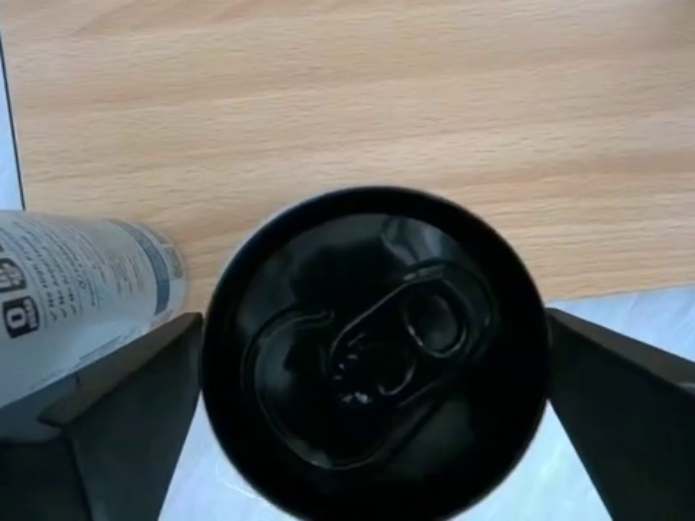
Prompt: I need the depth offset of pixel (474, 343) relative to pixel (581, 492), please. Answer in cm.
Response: -20.0 cm.

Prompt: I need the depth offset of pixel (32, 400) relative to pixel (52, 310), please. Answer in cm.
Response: -3.3 cm.

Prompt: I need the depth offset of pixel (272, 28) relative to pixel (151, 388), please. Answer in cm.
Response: 13.5 cm.

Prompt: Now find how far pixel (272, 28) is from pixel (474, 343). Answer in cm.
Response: 18.5 cm.

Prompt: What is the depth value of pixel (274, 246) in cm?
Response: 8.1 cm.

